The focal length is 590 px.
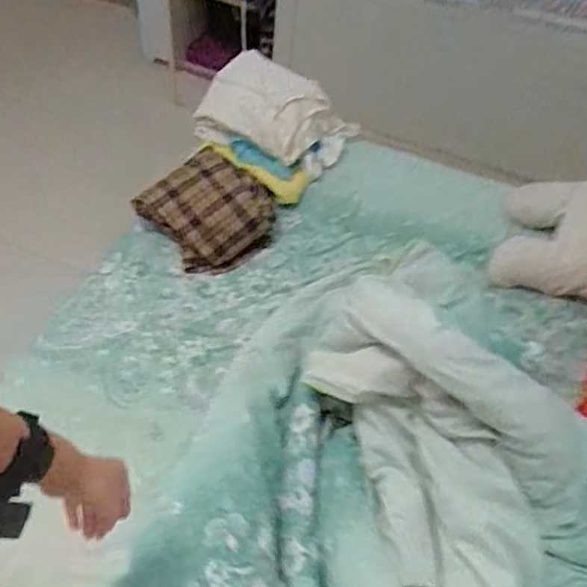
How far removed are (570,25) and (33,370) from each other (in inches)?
69.16

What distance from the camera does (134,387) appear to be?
39.58 inches

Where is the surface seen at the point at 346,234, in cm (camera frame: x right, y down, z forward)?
(11.5, -12.8, 128.8)

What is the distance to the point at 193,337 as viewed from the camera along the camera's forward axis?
1.082 meters

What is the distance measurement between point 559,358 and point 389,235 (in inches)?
16.58

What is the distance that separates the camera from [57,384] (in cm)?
99.9

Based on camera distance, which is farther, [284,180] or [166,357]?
[284,180]

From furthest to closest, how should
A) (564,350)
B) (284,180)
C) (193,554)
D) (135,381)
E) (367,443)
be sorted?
(284,180), (564,350), (135,381), (367,443), (193,554)

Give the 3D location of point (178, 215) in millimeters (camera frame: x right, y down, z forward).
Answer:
(-230, -156, 1171)

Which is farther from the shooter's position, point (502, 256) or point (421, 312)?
point (502, 256)

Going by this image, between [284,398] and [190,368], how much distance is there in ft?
0.600

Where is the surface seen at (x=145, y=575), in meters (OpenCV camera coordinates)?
(-0.186, 0.354, 0.737)

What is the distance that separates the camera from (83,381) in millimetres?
999

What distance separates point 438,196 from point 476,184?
0.121 meters

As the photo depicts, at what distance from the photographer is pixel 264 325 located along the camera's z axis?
1.100 m

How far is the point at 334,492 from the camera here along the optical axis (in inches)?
32.37

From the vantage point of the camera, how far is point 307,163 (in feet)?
4.419

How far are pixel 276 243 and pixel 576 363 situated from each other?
2.055ft

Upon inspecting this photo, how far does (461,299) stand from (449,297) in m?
0.021

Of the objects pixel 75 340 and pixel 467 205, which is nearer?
pixel 75 340

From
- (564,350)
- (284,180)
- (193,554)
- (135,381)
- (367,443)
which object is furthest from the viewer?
(284,180)

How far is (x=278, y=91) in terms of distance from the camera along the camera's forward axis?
1382 mm

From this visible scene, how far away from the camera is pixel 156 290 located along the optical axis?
1.152 metres
